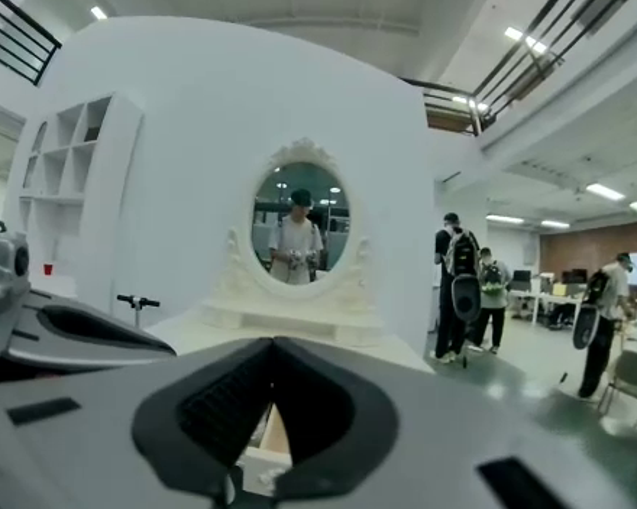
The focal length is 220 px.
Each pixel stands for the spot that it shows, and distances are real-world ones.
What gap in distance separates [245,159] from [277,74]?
1.799ft

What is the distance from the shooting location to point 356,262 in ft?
3.052

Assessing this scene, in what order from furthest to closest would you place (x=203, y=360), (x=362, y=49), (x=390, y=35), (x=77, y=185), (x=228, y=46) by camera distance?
1. (x=362, y=49)
2. (x=390, y=35)
3. (x=228, y=46)
4. (x=77, y=185)
5. (x=203, y=360)

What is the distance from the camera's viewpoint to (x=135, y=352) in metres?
0.098

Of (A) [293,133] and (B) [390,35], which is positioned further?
(B) [390,35]

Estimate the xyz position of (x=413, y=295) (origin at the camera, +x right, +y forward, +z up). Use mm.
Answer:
(436, 995, -192)

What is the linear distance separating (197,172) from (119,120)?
1.941 ft

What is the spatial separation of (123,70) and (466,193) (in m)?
5.157

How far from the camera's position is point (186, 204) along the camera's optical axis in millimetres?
927

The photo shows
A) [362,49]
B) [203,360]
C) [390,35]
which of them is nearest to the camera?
[203,360]

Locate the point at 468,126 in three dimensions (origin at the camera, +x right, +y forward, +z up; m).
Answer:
(2.357, 2.739, 1.833)

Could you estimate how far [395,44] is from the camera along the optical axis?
334.7 centimetres

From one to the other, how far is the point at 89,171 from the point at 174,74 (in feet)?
2.675

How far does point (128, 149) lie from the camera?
864 millimetres

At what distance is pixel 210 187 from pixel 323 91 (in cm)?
77.0

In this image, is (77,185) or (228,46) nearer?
(77,185)

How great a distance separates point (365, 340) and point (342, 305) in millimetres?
177

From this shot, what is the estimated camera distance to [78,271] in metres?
0.676

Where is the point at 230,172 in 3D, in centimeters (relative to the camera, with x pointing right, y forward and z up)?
(-41.3, 93.5, 39.0)

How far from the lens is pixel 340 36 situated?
10.793 feet

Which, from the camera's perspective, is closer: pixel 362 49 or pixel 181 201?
pixel 181 201

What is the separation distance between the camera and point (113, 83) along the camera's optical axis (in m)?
0.827

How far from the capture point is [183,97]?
0.909 metres
